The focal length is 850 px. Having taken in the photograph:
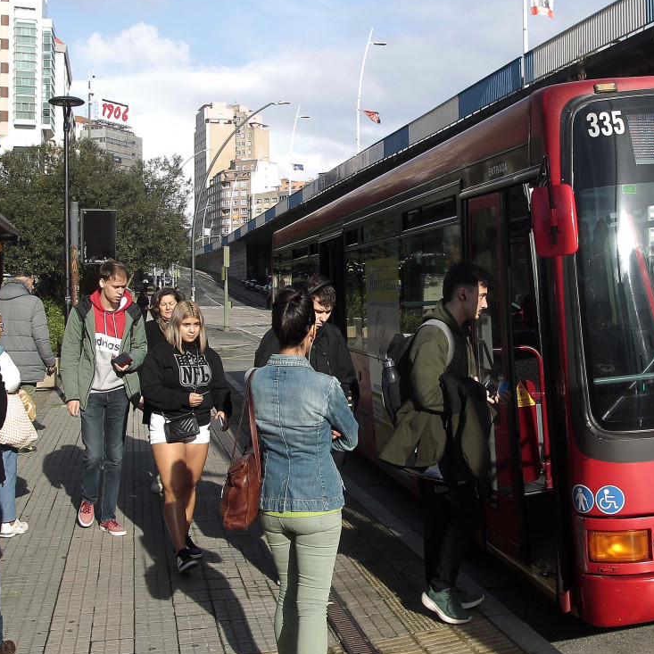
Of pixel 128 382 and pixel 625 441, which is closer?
pixel 625 441

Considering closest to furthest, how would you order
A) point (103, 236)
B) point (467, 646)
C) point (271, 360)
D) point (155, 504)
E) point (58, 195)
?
1. point (271, 360)
2. point (467, 646)
3. point (155, 504)
4. point (103, 236)
5. point (58, 195)

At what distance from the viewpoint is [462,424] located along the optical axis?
4.26 metres

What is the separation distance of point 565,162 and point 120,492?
5.06m

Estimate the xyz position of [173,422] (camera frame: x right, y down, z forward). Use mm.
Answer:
(-953, 593, 5252)

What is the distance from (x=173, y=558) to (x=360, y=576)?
4.22ft

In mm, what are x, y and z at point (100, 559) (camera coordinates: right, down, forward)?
(-1492, 1533, 5564)

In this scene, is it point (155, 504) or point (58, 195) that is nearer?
point (155, 504)

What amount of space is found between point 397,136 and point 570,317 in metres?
30.8

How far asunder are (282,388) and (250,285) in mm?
74303

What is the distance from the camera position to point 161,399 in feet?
16.9

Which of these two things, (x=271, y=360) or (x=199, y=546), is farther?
(x=199, y=546)

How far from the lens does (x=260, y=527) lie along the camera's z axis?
631 cm

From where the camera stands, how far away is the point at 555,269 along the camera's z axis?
3961 millimetres

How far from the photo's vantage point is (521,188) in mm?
4421

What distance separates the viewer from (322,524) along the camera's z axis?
10.5ft

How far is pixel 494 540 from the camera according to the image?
4.93m

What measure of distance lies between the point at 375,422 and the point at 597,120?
13.8 ft

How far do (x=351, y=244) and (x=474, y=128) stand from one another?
3022mm

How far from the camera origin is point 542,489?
4.55m

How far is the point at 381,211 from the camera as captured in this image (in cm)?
723

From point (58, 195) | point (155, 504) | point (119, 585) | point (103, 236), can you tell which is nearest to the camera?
point (119, 585)

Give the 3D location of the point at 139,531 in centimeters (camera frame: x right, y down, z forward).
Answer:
(-138, 151, 624)
